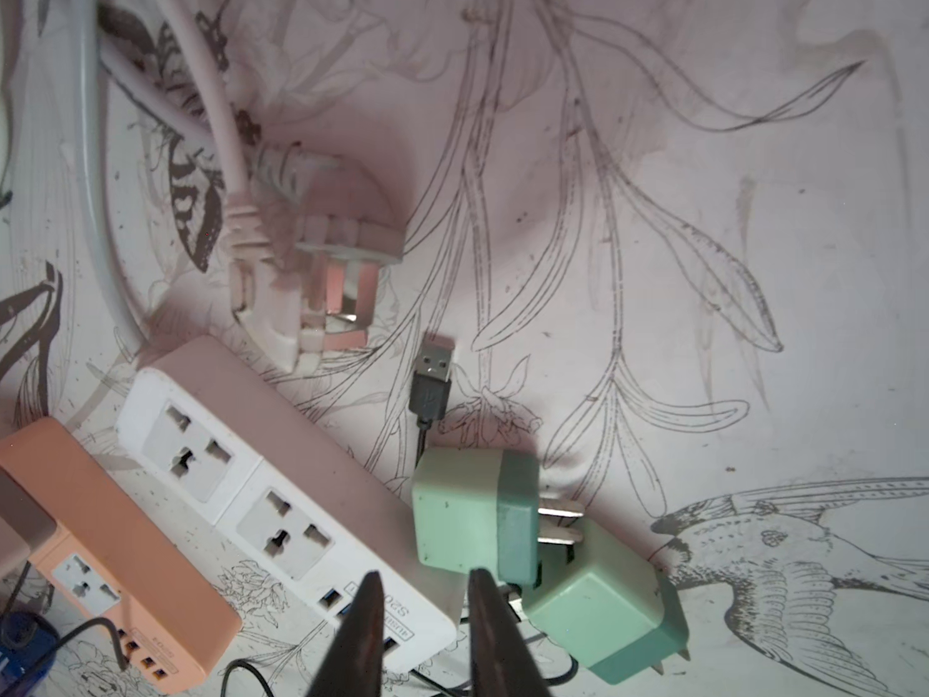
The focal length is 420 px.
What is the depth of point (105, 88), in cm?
15.5
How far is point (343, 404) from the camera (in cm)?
17.9
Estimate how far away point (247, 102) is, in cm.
14.4
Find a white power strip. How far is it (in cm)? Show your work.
Pixel: (212, 432)
Edge pixels: (141, 370), (455, 637)
Size in pixels = sqrt((455 - 141)**2 + (637 - 370)**2) = 412 px
True size ~ 15.6 cm
Distance from the camera = focal length * true size / size in pixels = 420 * 15.6 / 412 = 15.9 cm
